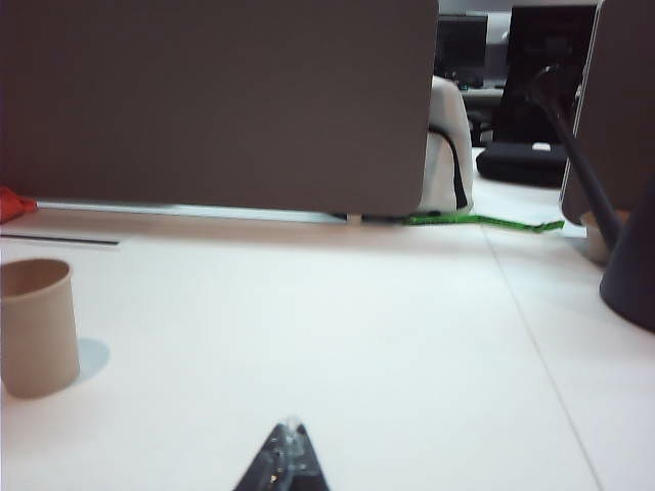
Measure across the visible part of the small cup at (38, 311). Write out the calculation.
True size ≈ 10.9 cm
Edge pixels: (38, 259), (40, 395)
Apparent size = √((40 − 38)² + (395 − 259)²) = 136 px
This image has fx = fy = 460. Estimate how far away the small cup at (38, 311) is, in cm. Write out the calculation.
Depth = focal length × true size / apparent size = 460 × 10.9 / 136 = 36.9 cm
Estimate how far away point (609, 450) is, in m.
0.324
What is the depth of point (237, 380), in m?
0.390
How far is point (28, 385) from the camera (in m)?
0.359
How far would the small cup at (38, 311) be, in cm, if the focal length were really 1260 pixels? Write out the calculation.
Depth = focal length × true size / apparent size = 1260 × 10.9 / 136 = 101.0 cm
